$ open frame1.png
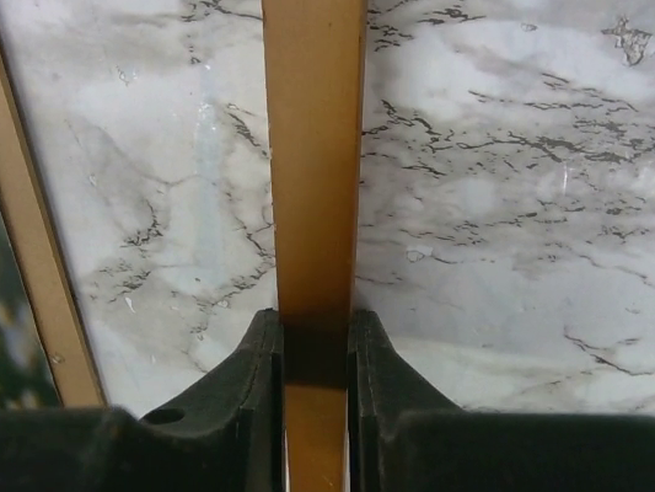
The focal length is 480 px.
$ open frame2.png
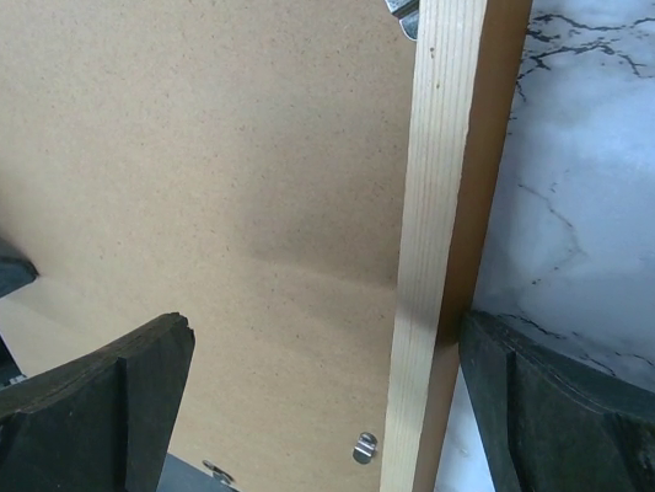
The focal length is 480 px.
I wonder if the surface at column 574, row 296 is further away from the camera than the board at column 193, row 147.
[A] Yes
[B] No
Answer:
B
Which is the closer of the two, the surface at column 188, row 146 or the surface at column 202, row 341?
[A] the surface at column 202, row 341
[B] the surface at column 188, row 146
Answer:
B
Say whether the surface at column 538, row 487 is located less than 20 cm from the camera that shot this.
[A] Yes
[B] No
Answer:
A
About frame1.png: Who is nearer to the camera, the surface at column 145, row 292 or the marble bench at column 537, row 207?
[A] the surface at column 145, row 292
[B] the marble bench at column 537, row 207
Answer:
B
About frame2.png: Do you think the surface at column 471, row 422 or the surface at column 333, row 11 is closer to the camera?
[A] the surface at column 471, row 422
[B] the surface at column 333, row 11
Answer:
B
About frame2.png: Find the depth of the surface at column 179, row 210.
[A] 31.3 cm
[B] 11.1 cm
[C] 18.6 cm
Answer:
C
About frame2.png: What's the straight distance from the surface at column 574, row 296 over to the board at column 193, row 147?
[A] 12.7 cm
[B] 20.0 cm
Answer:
A
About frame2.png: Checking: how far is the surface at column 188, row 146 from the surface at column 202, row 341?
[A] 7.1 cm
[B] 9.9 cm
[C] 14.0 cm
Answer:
B
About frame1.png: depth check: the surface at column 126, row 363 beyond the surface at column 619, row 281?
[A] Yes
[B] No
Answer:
A
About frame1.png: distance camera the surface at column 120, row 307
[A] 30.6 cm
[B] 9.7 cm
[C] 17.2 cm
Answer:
C
